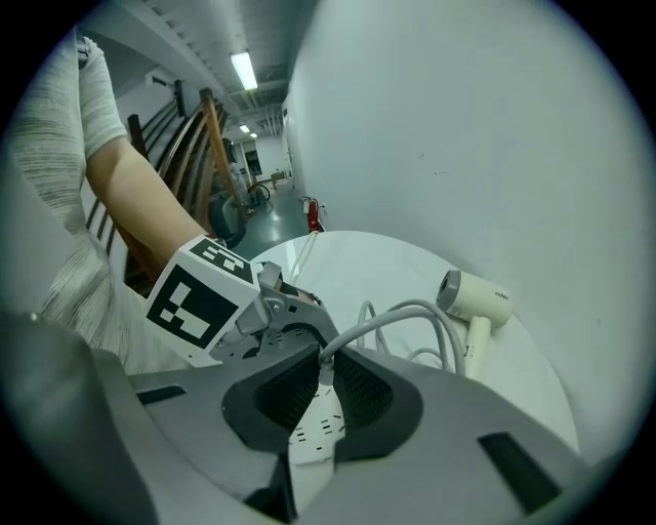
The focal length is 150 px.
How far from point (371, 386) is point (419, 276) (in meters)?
0.29

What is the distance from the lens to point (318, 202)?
1.90 m

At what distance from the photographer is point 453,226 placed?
316mm

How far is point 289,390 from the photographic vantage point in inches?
2.79

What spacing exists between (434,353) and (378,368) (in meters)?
0.19

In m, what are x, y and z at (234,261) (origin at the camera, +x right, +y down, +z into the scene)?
(-0.075, 0.000, 0.112)

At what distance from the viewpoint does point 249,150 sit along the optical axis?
322.1 cm

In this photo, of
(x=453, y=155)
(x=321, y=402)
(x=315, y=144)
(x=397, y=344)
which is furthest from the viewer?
(x=315, y=144)

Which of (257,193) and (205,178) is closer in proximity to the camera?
(205,178)

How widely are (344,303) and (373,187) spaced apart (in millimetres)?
580

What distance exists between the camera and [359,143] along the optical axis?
641mm

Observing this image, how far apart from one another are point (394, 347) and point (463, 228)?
12.39 inches

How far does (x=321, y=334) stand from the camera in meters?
0.16

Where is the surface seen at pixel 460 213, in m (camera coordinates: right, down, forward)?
(0.310, -0.115, 0.287)

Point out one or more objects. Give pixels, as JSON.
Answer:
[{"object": "grey cord", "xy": [410, 313]}]

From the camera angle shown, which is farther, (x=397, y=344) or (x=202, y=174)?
(x=202, y=174)

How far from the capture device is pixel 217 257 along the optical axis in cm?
9.7

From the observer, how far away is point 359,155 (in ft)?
2.23
